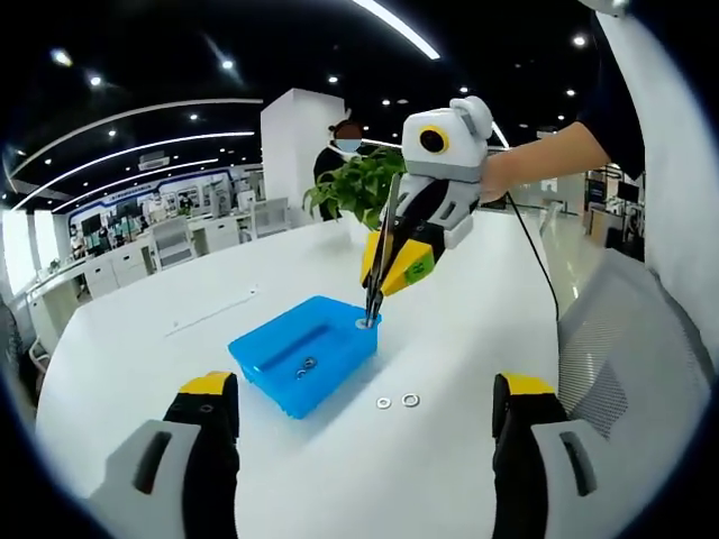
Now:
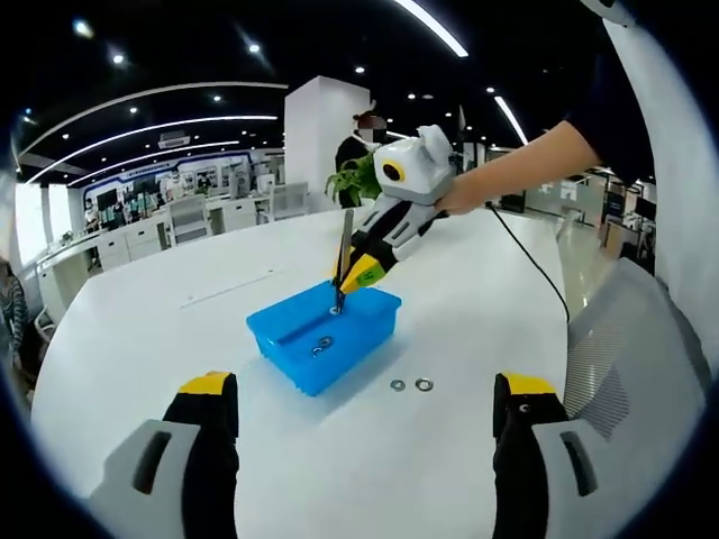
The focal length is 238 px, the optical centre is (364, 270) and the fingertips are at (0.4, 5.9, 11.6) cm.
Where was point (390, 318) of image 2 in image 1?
[372, 334]
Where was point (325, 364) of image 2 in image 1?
[309, 386]
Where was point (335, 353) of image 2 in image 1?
[319, 373]
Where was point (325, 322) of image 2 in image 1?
[307, 343]
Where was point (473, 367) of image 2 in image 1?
[461, 378]
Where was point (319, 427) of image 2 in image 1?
[307, 450]
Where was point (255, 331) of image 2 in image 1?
[238, 358]
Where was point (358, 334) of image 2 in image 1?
[342, 352]
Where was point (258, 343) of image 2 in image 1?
[242, 369]
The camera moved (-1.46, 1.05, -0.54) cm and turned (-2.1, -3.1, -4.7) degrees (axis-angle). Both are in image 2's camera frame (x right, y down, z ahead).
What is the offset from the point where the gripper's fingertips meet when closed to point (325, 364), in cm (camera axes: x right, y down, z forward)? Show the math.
Same point in image 1: (309, 386)
Lens distortion: too large to triangulate
Depth by eye ~ 21.6 cm
Right of the camera ~ -3.8 cm
Down from the camera ~ 9.1 cm
Offset = (right, down, depth) - fingertips = (-3.8, 9.1, 21.6) - (0.4, 5.9, 11.6) = (-4.2, 3.2, 10.0) cm
Between the fingers? no
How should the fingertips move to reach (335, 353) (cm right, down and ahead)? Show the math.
Same point in image 1: (319, 373)
Lens distortion: too large to triangulate
Depth by eye ~ 22.4 cm
Right of the camera ~ -2.9 cm
Down from the camera ~ 8.2 cm
Offset = (right, down, depth) - fingertips = (-2.9, 8.2, 22.4) - (0.4, 5.9, 11.6) = (-3.3, 2.3, 10.8) cm
Between the fingers? no
